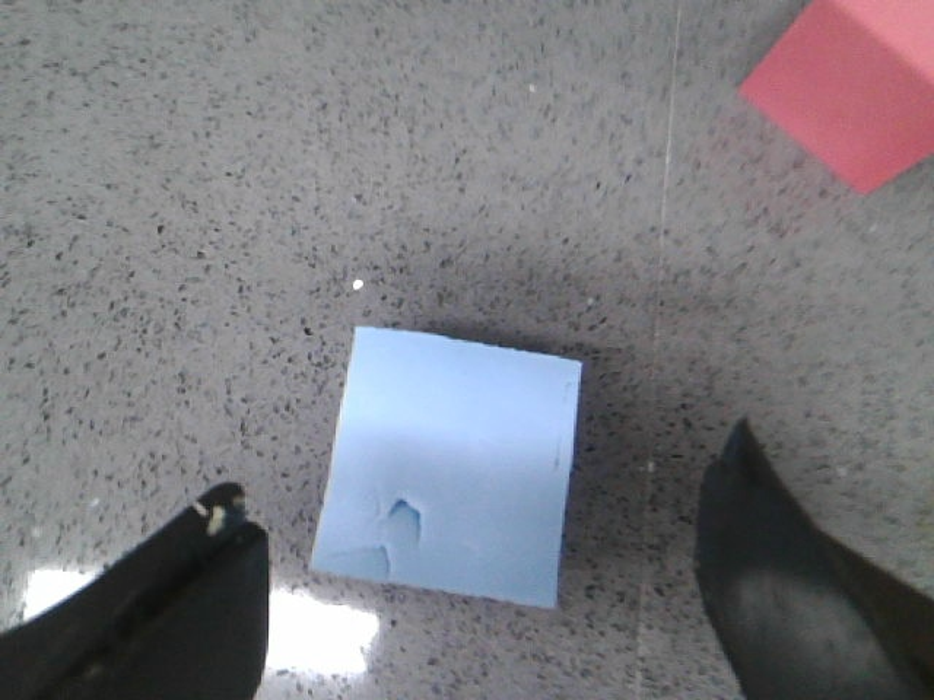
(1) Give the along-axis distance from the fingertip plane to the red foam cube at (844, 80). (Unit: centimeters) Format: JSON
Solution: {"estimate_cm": 15.2}
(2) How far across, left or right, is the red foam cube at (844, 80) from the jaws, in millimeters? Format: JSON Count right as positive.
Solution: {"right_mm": 120}
